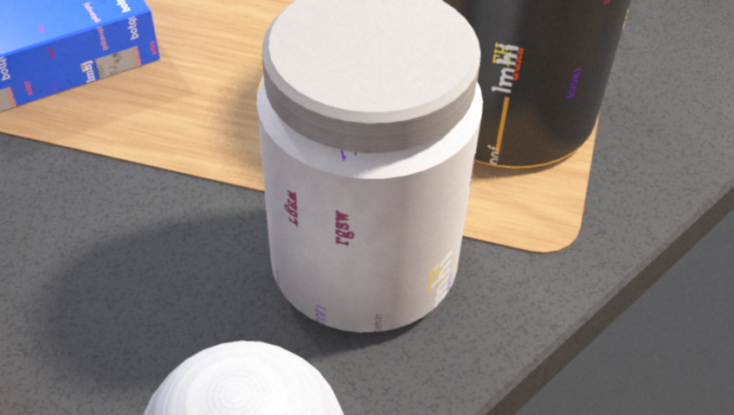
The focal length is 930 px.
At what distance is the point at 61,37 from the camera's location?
1.205ft

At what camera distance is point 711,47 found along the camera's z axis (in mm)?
416

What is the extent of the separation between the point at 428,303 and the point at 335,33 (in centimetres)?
9.8

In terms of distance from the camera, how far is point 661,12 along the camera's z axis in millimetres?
432

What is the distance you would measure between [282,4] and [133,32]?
7.6 cm

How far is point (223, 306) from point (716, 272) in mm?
1238

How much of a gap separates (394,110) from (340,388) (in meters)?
0.105

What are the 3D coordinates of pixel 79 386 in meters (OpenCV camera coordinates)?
(-0.092, 0.057, 0.296)

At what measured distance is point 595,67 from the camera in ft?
1.081

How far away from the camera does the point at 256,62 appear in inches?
15.76

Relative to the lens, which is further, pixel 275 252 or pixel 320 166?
pixel 275 252

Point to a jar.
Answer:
(368, 156)

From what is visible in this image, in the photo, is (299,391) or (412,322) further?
(412,322)

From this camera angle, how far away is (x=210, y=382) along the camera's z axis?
9.24 inches

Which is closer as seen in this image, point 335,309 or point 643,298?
point 335,309

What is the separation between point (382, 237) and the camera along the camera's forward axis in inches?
10.50

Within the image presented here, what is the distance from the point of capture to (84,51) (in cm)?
37.7

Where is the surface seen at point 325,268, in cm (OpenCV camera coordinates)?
(-1.3, 1.9, 28.1)
